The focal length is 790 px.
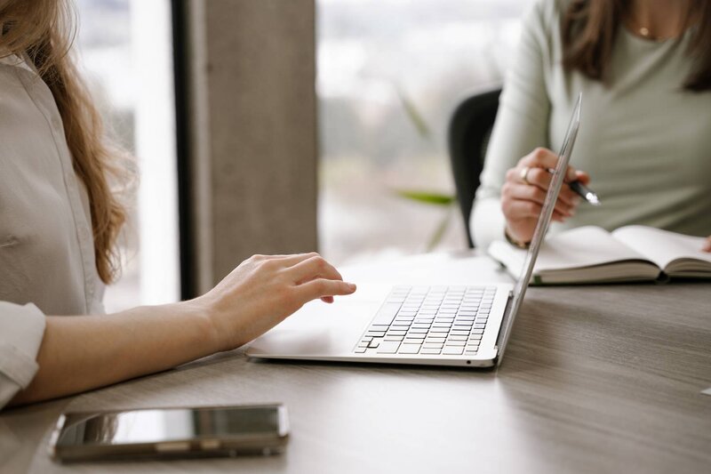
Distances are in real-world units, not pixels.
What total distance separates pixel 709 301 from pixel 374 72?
2159 mm

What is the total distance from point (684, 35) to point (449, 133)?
0.53 m

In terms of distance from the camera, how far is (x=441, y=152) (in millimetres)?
3209

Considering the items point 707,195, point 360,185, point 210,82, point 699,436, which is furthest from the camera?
point 360,185

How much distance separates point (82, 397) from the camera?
0.69 m

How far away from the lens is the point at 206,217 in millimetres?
2391

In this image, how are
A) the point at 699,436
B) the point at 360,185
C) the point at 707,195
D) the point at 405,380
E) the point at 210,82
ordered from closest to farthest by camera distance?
the point at 699,436 < the point at 405,380 < the point at 707,195 < the point at 210,82 < the point at 360,185

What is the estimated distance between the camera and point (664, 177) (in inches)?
64.6

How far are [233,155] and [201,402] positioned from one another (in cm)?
179

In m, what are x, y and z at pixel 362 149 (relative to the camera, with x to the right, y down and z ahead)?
(0.03, -0.34, 3.09)

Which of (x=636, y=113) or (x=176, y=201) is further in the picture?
(x=176, y=201)

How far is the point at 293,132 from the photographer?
2.56m

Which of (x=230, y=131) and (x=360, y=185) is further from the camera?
(x=360, y=185)

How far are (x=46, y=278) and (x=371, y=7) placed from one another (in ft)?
7.77

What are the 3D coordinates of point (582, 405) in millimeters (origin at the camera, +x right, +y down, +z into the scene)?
(191, 142, 662)

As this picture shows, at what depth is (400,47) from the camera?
312cm

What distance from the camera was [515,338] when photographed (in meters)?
0.88

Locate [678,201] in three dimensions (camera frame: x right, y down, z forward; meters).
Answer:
(0.66, -0.07, 1.62)

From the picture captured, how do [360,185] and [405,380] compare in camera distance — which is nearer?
[405,380]

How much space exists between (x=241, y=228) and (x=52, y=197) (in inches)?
59.6

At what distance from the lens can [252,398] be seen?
2.24 feet

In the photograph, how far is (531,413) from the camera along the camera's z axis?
25.4 inches

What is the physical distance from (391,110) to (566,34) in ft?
4.72
